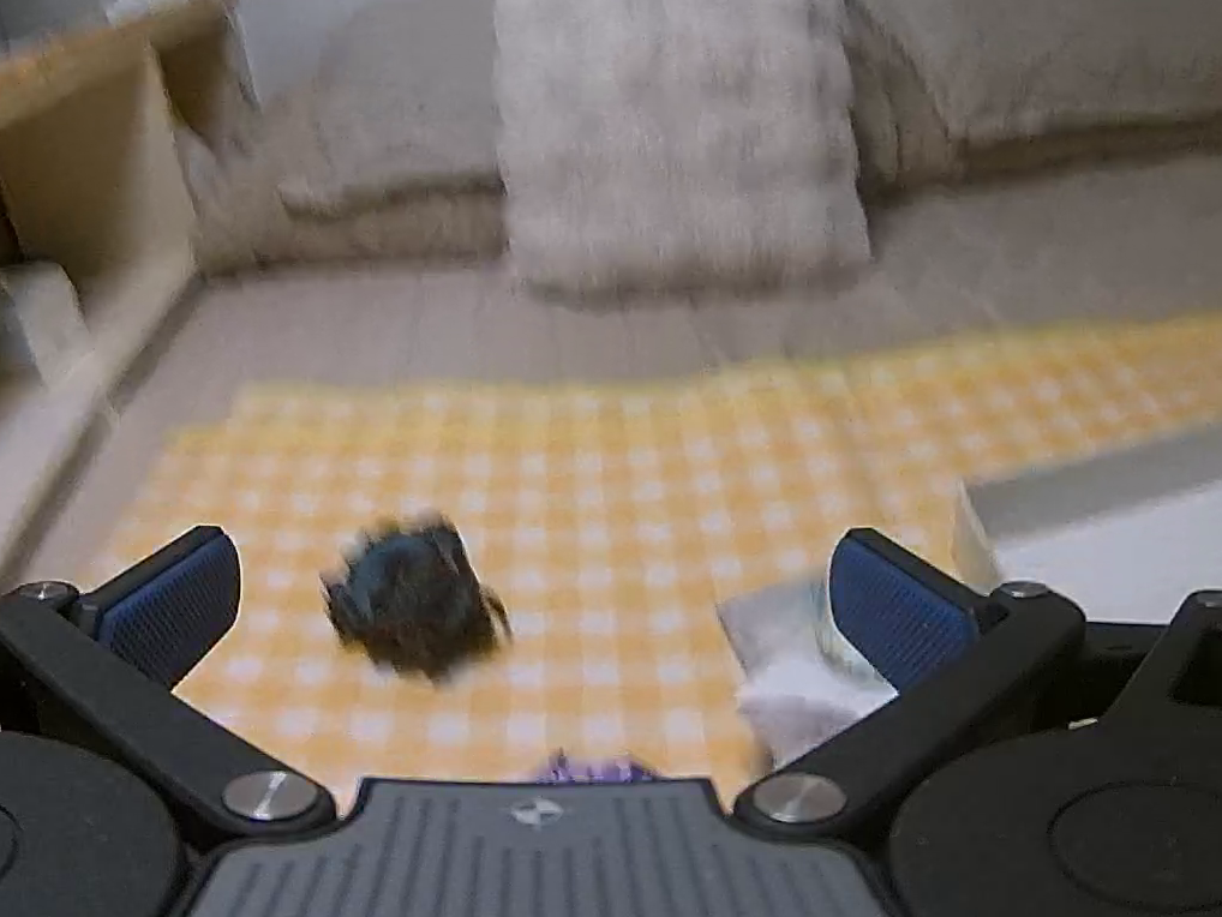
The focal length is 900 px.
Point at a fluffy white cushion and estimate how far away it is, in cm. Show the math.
Position in the image: (672, 76)
Edge pixels: (501, 122), (850, 99)
Size in pixels = √((850 - 501)² + (122 - 99)²) = 350 px
Actual size ≈ 34.5 cm
Distance from the camera = focal length × actual size / size in pixels = 900 × 34.5 / 350 = 88.7 cm
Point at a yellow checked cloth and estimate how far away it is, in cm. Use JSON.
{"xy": [612, 509], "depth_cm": 57.5}
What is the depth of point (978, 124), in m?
0.936
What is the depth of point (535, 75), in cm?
85.2
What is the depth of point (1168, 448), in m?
0.455
